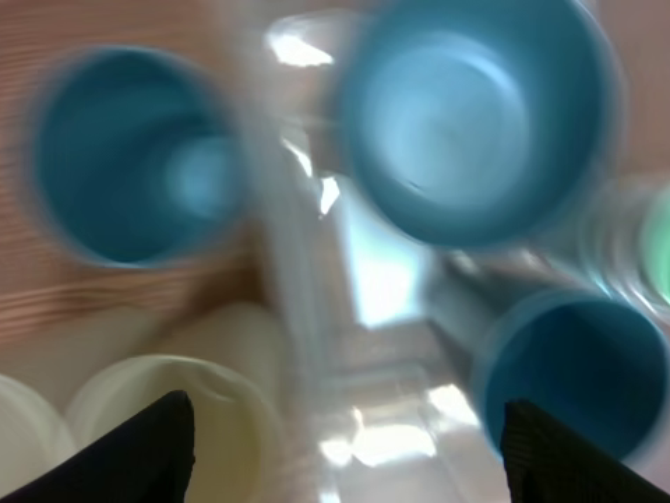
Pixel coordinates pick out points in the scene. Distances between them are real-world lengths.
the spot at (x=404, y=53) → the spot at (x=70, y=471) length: 0.31m
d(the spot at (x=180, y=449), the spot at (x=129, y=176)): 0.20m
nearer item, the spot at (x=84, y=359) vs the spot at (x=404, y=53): The spot at (x=84, y=359)
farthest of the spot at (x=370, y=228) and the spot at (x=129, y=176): The spot at (x=370, y=228)
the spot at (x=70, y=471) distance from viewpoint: 0.06m
